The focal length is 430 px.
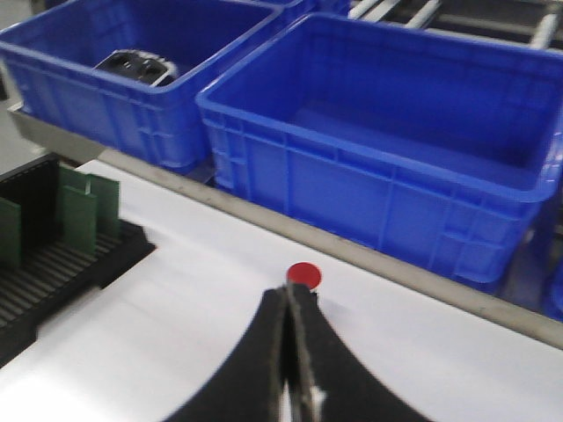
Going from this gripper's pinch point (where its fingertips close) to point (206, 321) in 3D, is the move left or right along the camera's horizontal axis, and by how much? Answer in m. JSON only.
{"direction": "left", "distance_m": 0.087}

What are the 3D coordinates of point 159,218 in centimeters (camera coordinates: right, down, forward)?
(-17.8, 2.6, 65.0)

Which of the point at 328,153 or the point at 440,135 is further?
the point at 440,135

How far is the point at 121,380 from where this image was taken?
439mm

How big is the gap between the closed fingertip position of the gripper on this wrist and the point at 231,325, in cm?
40.0

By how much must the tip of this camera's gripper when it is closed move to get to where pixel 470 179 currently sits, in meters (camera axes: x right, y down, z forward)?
(0.185, -0.053, 0.311)

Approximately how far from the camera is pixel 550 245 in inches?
21.55

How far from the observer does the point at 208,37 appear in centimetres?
89.1

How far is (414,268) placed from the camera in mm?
530

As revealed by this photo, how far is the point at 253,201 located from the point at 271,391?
568 millimetres

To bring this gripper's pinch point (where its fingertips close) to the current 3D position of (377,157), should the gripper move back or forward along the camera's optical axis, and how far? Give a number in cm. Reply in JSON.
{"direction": "forward", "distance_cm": 34.4}

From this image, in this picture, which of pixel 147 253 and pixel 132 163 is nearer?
pixel 147 253

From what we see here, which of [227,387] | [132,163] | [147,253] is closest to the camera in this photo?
[227,387]

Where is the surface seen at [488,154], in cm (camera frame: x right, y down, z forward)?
(33.3, -7.4, 69.2)

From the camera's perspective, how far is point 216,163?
629 mm

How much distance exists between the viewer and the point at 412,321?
1.665 ft

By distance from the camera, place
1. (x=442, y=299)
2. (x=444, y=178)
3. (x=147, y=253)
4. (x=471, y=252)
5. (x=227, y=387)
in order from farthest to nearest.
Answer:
1. (x=147, y=253)
2. (x=442, y=299)
3. (x=471, y=252)
4. (x=444, y=178)
5. (x=227, y=387)

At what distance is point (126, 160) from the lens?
0.731 meters

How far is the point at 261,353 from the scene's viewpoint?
81 mm

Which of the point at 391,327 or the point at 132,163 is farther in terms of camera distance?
the point at 132,163

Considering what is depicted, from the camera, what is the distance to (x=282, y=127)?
508 mm

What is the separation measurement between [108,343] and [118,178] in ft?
1.099

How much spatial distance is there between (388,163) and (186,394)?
1.019 ft

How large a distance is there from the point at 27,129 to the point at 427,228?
77.4cm

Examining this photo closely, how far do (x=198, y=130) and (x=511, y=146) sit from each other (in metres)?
0.491

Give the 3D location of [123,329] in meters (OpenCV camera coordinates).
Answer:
(-0.174, 0.143, 0.489)

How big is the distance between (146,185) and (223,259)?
0.225 m
